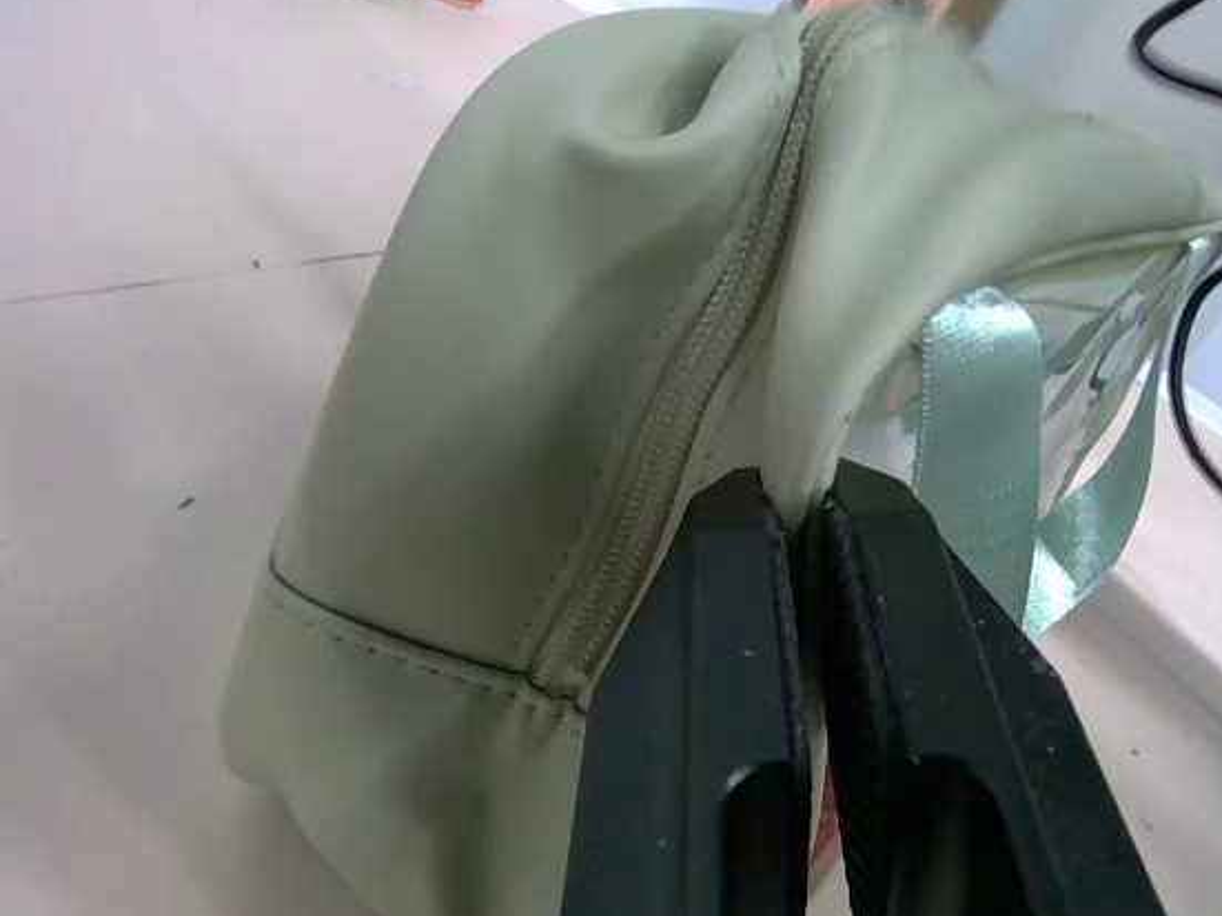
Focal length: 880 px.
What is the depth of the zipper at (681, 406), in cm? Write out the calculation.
Actual size ≈ 9.6 cm
Opposite edges: (560, 693), (850, 9)
Apparent size = √((850 − 560)² + (693 − 9)²) = 743 px
Distance = focal length × actual size ÷ apparent size = 880 × 9.6 ÷ 743 = 11.4 cm
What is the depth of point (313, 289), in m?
0.284
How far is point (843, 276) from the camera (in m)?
0.098
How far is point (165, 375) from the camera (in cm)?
22.5
